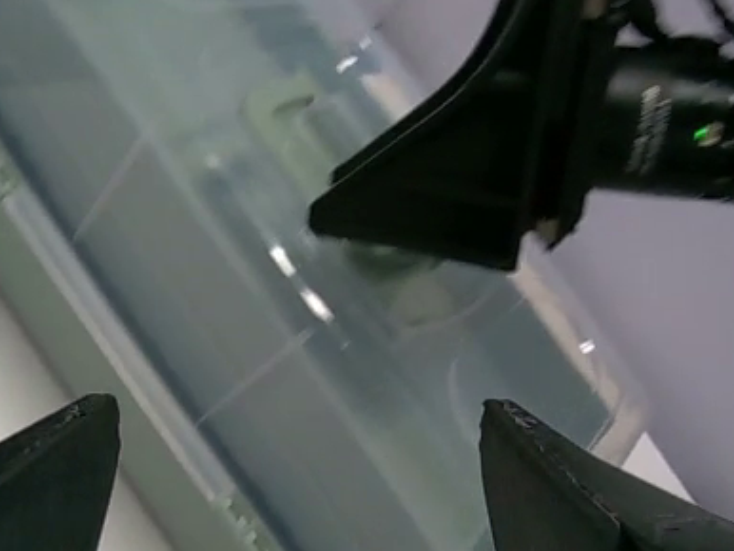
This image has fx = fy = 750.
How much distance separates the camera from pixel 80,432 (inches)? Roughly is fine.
Roughly 5 inches.

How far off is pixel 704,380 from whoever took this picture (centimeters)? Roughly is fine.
Roughly 82 centimeters.

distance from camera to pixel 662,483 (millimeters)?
Roughly 807 millimeters.

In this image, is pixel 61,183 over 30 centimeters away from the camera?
Yes.

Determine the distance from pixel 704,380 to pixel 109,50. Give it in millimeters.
Roughly 721 millimeters.

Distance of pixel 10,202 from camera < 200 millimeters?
No.

